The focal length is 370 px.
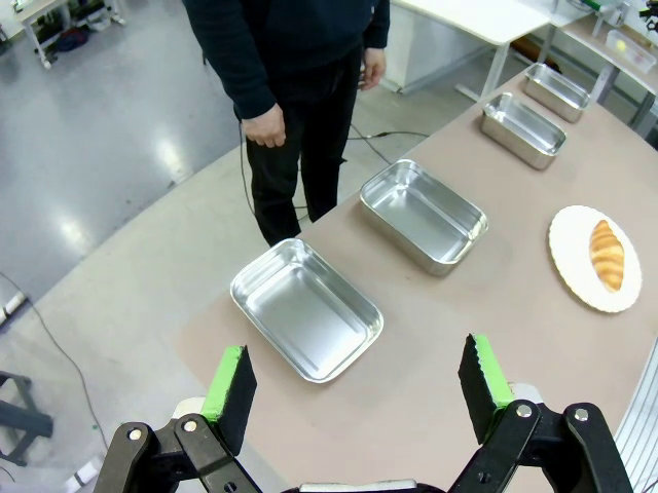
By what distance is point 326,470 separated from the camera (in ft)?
1.334

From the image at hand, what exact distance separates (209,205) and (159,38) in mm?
2122

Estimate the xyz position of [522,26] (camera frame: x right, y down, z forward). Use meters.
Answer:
(0.728, -0.850, 1.087)

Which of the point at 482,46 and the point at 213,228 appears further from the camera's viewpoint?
the point at 482,46

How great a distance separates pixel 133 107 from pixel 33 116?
43.26 inches

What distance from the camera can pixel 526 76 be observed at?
783 mm

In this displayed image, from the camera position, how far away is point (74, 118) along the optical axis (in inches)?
84.34

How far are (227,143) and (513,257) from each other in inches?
68.73

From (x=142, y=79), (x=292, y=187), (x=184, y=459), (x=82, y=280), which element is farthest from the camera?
(x=142, y=79)

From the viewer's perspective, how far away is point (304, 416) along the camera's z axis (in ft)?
1.455

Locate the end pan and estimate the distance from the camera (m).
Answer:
(306, 309), 0.519 m

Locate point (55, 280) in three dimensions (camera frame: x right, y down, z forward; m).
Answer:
(-1.366, 0.144, 1.505)

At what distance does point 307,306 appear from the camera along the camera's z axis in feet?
1.710

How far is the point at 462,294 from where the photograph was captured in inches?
21.00

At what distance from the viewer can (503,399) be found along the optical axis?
9.5 cm

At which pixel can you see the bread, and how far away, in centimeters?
(607, 256), 53.1 centimeters

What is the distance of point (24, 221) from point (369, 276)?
220.4cm

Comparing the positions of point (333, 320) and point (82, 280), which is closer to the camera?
point (333, 320)

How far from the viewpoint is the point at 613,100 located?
2411mm
